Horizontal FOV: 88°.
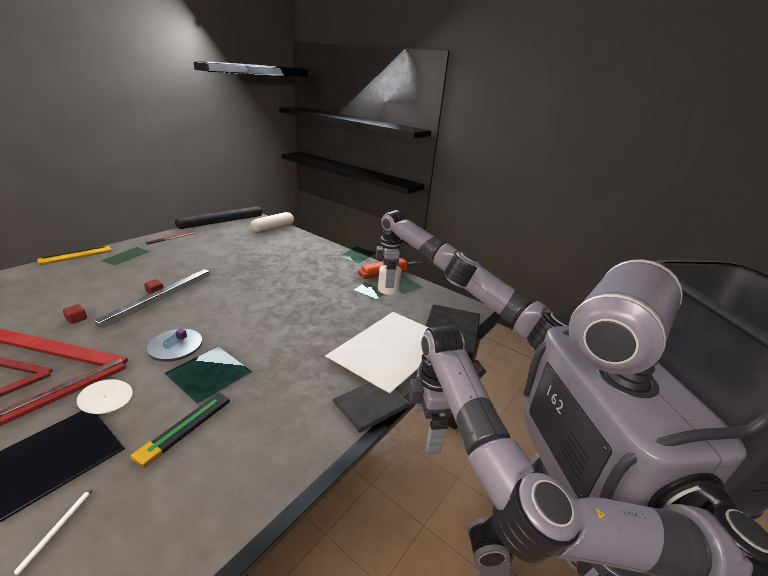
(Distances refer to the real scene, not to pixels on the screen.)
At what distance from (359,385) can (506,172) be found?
1999mm

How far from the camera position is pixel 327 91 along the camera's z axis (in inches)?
133.62

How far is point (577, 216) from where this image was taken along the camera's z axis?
8.308ft

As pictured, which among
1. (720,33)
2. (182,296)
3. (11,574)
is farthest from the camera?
(720,33)

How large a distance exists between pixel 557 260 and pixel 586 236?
247 millimetres

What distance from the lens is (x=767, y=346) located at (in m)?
0.59

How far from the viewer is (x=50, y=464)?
100.1 cm

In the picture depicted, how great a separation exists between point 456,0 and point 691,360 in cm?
268.4

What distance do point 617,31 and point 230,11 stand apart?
262.4cm

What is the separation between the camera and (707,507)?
56.0cm

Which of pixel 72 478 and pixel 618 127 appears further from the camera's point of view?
pixel 618 127

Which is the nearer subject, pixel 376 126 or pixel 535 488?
pixel 535 488

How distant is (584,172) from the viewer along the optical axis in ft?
7.94

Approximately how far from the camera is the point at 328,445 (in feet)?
3.70

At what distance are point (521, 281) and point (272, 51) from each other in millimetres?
2782

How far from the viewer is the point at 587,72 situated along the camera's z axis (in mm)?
2238

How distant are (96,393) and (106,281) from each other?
2.623ft

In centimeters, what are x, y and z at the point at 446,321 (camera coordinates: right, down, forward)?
(27.1, 14.5, 170.8)

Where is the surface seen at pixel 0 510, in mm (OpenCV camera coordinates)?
(-871, 505, 895)

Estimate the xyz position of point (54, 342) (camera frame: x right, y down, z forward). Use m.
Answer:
(-1.162, 0.192, 1.391)

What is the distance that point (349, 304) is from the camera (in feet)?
5.89

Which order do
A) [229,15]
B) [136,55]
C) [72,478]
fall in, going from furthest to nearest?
1. [229,15]
2. [136,55]
3. [72,478]

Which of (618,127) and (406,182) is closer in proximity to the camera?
(618,127)
